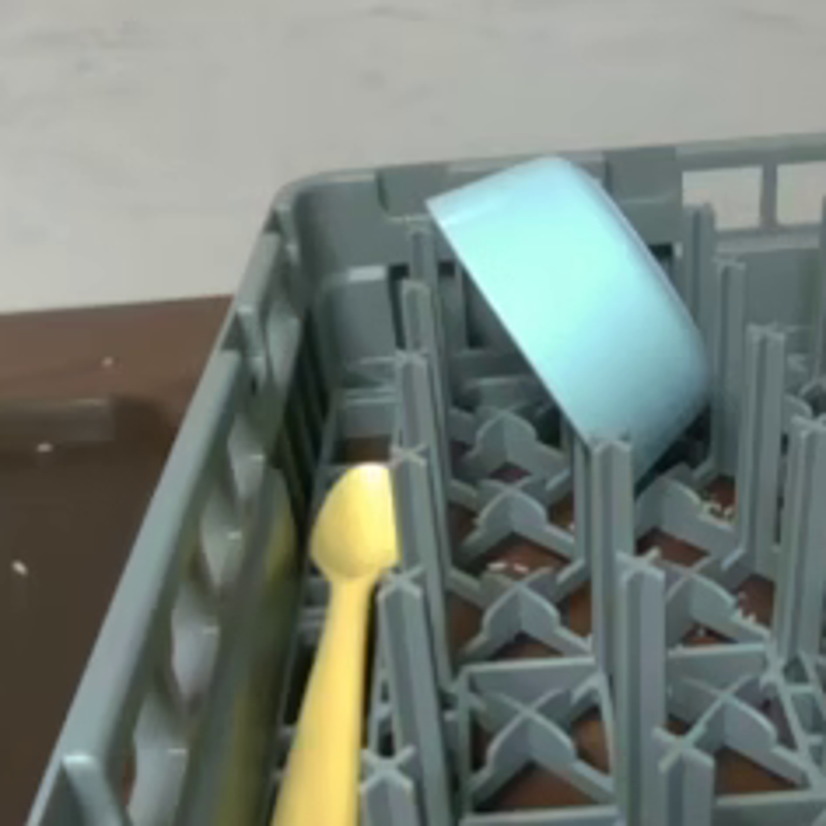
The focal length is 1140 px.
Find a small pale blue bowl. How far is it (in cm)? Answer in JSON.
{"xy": [551, 250], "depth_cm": 34.9}
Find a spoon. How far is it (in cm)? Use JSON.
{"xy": [355, 533], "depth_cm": 36.7}
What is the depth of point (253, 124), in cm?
57.5
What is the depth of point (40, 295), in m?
0.614
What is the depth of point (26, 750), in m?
0.330
